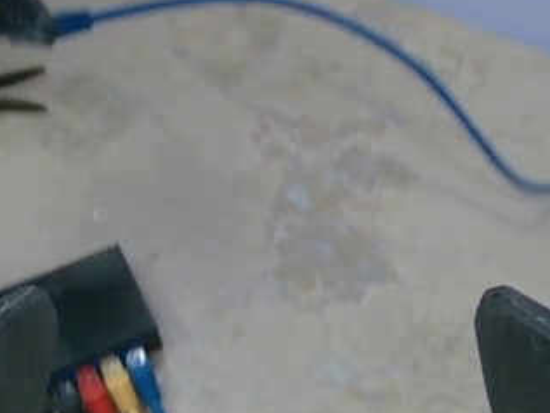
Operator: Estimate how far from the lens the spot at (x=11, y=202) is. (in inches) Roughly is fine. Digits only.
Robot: 20
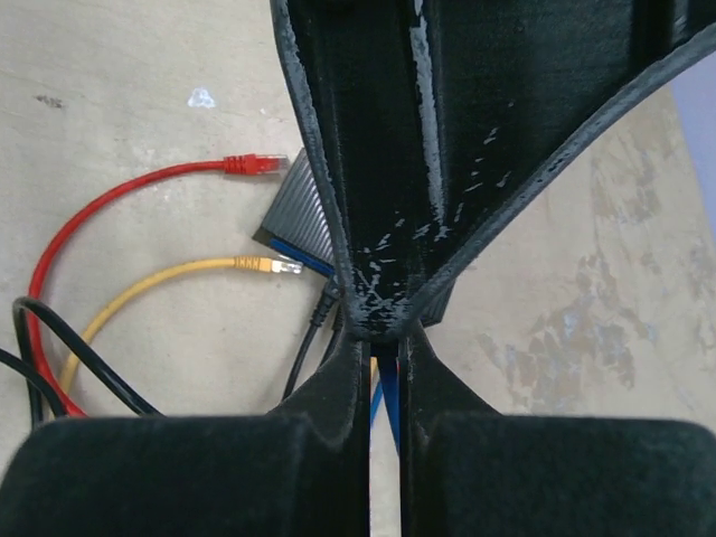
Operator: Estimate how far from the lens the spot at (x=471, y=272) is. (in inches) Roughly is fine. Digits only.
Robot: 15
